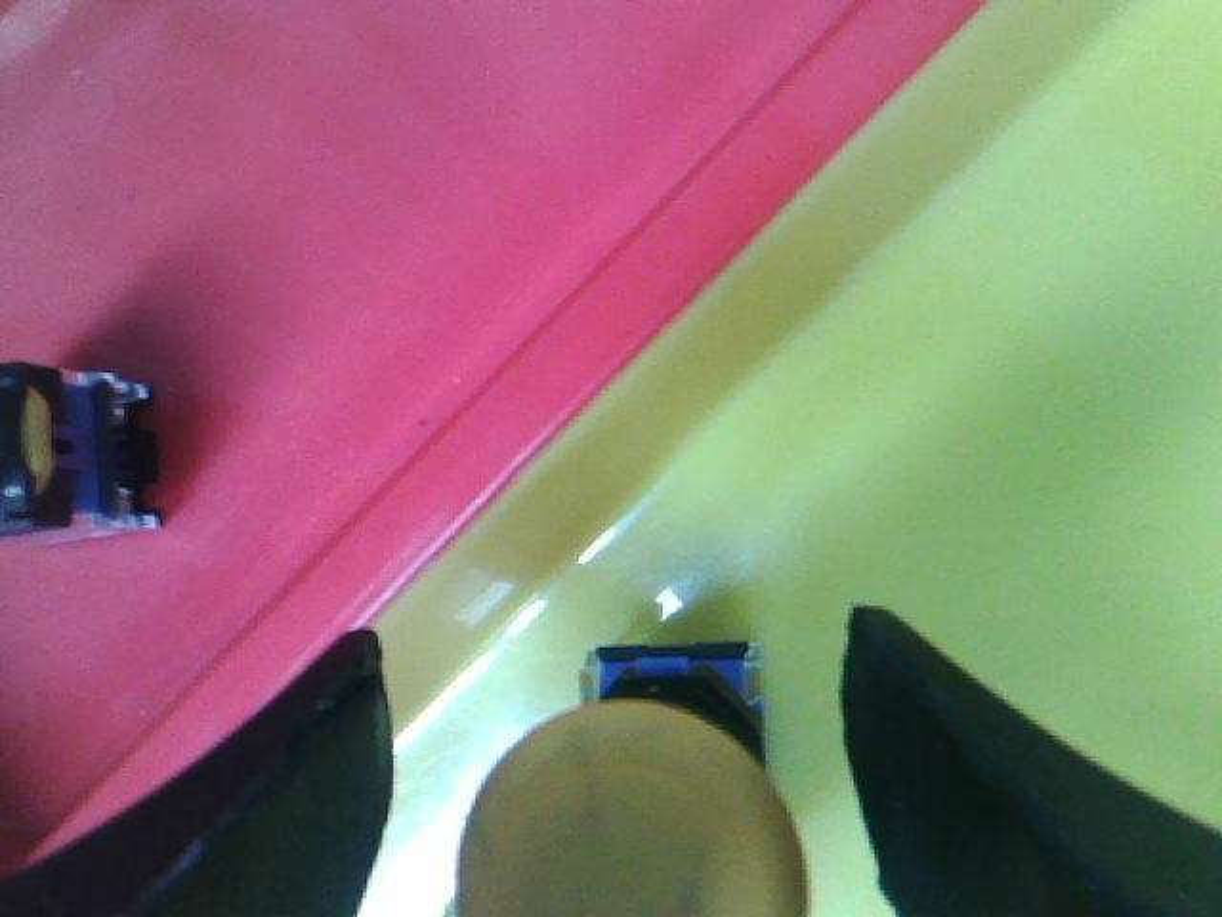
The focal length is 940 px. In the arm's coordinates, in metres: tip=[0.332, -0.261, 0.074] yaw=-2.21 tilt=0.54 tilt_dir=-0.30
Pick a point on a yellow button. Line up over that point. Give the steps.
Yellow button: at (634, 812)
Spot straight below the gripper: (629, 695)
Gap right in the picture ≈ 0.004 m
Gap up in the picture ≈ -0.010 m
Picture right, in the arm's axes = (cos(yaw), sin(yaw)) = (cos(-2.21), sin(-2.21)) = (-0.597, -0.803)
Picture up, in the arm's axes = (-sin(yaw), cos(yaw)) = (0.803, -0.597)
Move = gap right · picture right + gap up · picture up = 0.004 · (-0.597, -0.803) + (-0.010) · (0.803, -0.597) = (-0.010, 0.003) m
New position = tip + move = (0.332, -0.261) + (-0.010, 0.003) = (0.322, -0.258) m
Distance to move = √((-0.010)² + 0.003²) = 0.010 m
Lined up before the move (within 0.02 m)? 0.010 < 0.02, so yes
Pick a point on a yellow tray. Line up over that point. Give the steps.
Yellow tray: at (993, 383)
Spot straight below the gripper: (629, 695)
Gap right in the picture ≈ 0.056 m
Gap up in the picture ≈ 0.047 m
Picture right, in the arm's axes = (cos(yaw), sin(yaw)) = (cos(-2.21), sin(-2.21)) = (-0.597, -0.803)
Picture up, in the arm's axes = (-sin(yaw), cos(yaw)) = (0.803, -0.597)
Move = gap right · picture right + gap up · picture up = 0.056 · (-0.597, -0.803) + 0.047 · (0.803, -0.597) = (0.004, -0.073) m
New position = tip + move = (0.332, -0.261) + (0.004, -0.073) = (0.336, -0.334) m
Distance to move = √(0.004² + (-0.073)²) = 0.073 m
Lined up before the move (within 0.02 m)? 0.073 ≥ 0.02, so no
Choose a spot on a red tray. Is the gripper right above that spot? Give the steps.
Red tray: at (384, 230)
Spot straight below the gripper: (629, 695)
Gap right in the picture ≈ -0.058 m
Gap up in the picture ≈ 0.084 m
Picture right, in the arm's axes = (cos(yaw), sin(yaw)) = (cos(-2.21), sin(-2.21)) = (-0.597, -0.803)
Picture up, in the arm's axes = (-sin(yaw), cos(yaw)) = (0.803, -0.597)
Move = gap right · picture right + gap up · picture up = -0.058 · (-0.597, -0.803) + 0.084 · (0.803, -0.597) = (0.102, -0.004) m
New position = tip + move = (0.332, -0.261) + (0.102, -0.004) = (0.434, -0.265) m
Distance to move = √(0.102² + (-0.004)²) = 0.102 m
Lined up (within 0.02 m)? 0.102 ≥ 0.02, so no
